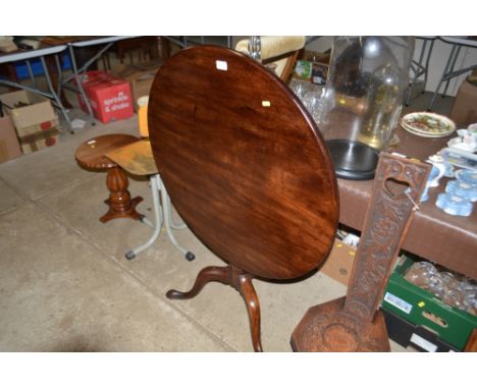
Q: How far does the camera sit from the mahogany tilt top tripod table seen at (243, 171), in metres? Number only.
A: 1.57
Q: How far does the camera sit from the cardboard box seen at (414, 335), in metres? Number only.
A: 2.13
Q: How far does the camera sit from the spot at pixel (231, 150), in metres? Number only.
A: 1.56
